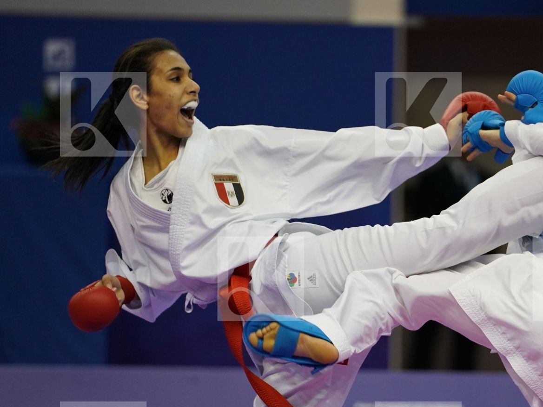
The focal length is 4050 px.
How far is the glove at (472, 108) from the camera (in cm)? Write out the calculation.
Edges: (439, 122), (497, 105)
Physical span ≈ 14.5 cm
Span in pixels = √((497 − 439)² + (122 − 105)²) = 60 px
Distance from the camera = focal length × physical span / span in pixels = 4050 × 14.5 / 60 = 978.8 cm
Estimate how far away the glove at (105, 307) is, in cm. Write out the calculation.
Edges: (72, 321), (132, 284)
Physical span ≈ 16.3 cm
Span in pixels = √((132 − 72)² + (321 − 284)²) = 70 px
Distance from the camera = focal length × physical span / span in pixels = 4050 × 16.3 / 70 = 943.1 cm
